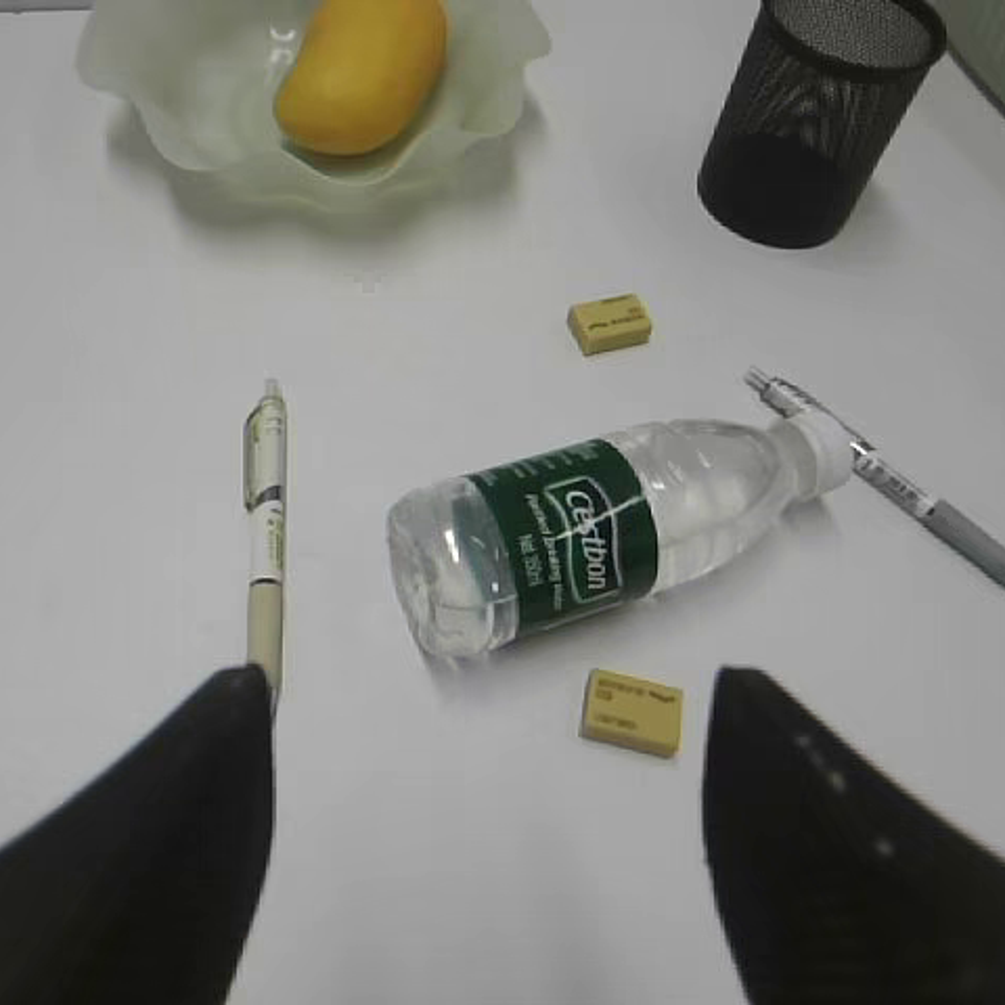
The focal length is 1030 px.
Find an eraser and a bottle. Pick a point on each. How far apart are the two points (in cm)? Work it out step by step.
Eraser: at (635, 712), depth ≈ 35.0 cm
Bottle: at (528, 545), depth ≈ 33.1 cm
Offset in the image plane ≈ 6.9 cm
Depth offset = 35.0 − 33.1 = 1.9 cm
Straight-line distance = √(offset in the image plane² + depth offset²) = √(6.9² + 1.9²) = 7.2 cm
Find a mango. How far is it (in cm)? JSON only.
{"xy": [369, 63], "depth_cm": 48.2}
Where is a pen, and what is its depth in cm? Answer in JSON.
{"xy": [936, 514], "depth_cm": 41.4}
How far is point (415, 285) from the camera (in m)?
0.469
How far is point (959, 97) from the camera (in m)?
0.601
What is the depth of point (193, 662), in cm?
35.3
